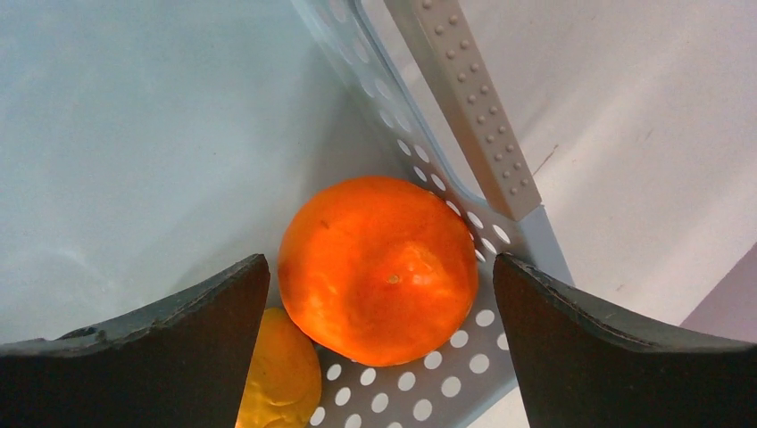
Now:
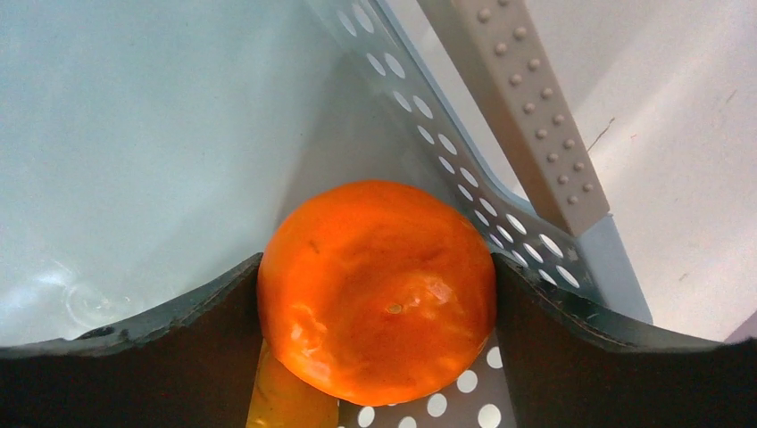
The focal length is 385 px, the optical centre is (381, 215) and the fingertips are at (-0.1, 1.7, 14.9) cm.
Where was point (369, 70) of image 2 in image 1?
[362, 98]
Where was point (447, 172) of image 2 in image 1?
[420, 181]
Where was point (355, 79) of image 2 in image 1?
[353, 112]
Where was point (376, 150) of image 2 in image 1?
[362, 161]
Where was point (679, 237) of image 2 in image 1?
[616, 252]
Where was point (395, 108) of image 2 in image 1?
[381, 129]
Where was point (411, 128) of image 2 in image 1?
[394, 146]
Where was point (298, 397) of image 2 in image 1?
[290, 362]
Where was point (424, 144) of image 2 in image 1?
[403, 157]
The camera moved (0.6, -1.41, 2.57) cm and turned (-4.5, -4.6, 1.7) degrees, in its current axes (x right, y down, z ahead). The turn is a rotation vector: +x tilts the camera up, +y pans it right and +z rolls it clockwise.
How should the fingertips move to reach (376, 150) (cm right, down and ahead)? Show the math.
Match in image 1: (362, 161)
Lens distortion: small
With the camera's turn undone = (362, 161) rotated by (4.5, 4.6, -1.7) degrees = (391, 130)
Shift in y = 130 - 150 = -20 px
Pixels from centre = 130 - 215 = -85 px
Depth = (focal length * move down - pixels from centre * move ahead) / shift = (385 * (-1.41) - (-85) * 2.57) / (-20) = (-542.85 - (-218.45)) / (-20) = -324.4 / (-20) = 16.2 cm
Right of the camera = (x - centre x) * depth / focal length = (376 - 381) * 16.2 / 385 = -0.2 cm
Down from the camera = (y - centre y) * depth / focal length = (150 - 215) * 16.2 / 385 = -2.7 cm
From the fingertips = (right, down, depth) - fingertips = (-0.2, -2.7, 16.2) - (-0.1, 1.7, 14.9) = (-0.1, -4.4, 1.3) cm
Between the fingers? no
